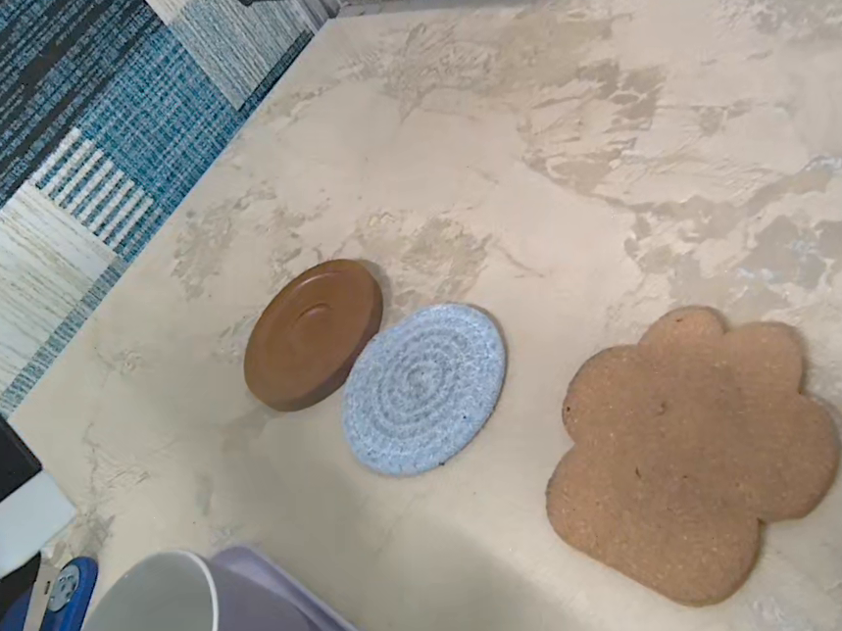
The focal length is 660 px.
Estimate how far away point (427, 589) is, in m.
0.316
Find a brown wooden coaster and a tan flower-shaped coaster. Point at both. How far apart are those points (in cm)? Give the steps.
Brown wooden coaster: at (320, 320), depth ≈ 45.4 cm
Tan flower-shaped coaster: at (706, 447), depth ≈ 27.9 cm
Offset across the image ≈ 20.5 cm
Depth offset = 45.4 - 27.9 = 17.5 cm
Total distance = √(offset across the image² + depth offset²) = √(20.5² + 17.5²) = 27.0 cm
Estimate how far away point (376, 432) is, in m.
0.375
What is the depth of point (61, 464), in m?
0.539
